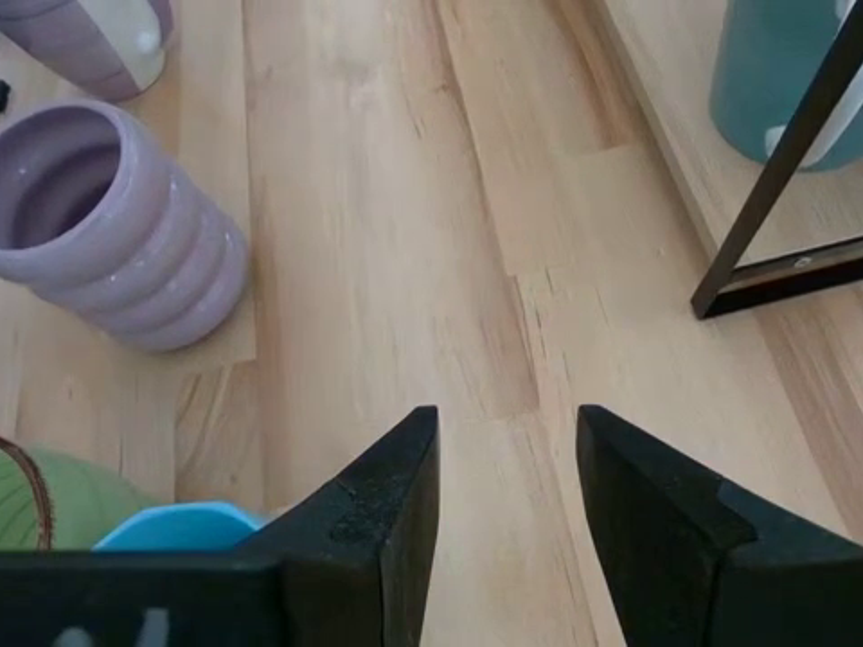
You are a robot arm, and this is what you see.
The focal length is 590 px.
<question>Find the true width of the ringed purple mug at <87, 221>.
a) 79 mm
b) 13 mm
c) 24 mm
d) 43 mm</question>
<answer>a) 79 mm</answer>
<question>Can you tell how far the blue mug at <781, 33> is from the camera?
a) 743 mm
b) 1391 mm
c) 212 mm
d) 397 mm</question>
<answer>c) 212 mm</answer>
